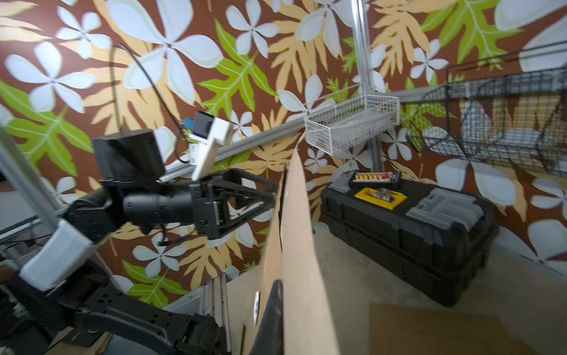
What depth does the camera see the point at (132, 277) at?
63.1 cm.
In three-dimensional space, how far apart are the point at (122, 263) and the point at (188, 232)?
20.3 cm.
Could you check if the point at (94, 229) is closer to the camera than 50 cm? Write 1 for yes and 0 for no.
1
Out of the point at (99, 309) and the point at (188, 232), which is closer in?
The point at (99, 309).
The point at (122, 263) — depth?
60.9 cm.
I want to know how far the point at (181, 79) is from the point at (402, 300).
77.7 cm.
What depth would a depth sensor at the camera report for the point at (181, 79)?
54.5 cm.
What is the depth value of the point at (402, 300)?
47.8 cm.
